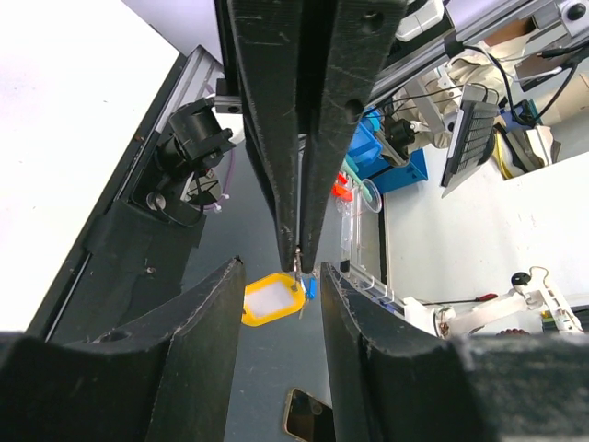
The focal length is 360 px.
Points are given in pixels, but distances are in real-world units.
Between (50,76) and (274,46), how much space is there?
1.675 ft

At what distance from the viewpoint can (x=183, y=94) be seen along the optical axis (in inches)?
26.10

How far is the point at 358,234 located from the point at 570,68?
58.1 cm

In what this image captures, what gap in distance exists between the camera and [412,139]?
1.463 m

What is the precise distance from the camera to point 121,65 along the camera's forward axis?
579mm

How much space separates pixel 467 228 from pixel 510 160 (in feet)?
1.813

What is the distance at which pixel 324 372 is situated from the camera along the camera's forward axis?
711 mm

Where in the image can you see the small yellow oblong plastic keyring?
[273,299]

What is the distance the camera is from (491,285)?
2.116 metres

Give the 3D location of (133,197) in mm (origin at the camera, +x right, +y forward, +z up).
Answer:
(-227, 516, 40)

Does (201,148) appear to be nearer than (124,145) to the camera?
Yes

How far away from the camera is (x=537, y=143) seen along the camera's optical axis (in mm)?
2426

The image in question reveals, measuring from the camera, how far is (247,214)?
27.34 inches

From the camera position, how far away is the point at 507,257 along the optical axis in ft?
6.999

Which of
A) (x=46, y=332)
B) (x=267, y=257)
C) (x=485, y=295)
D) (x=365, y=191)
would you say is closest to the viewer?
(x=46, y=332)

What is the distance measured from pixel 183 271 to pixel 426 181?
2587 millimetres

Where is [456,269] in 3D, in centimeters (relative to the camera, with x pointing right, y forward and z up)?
(105.3, 230.8, -28.3)

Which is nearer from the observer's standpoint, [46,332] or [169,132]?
[46,332]
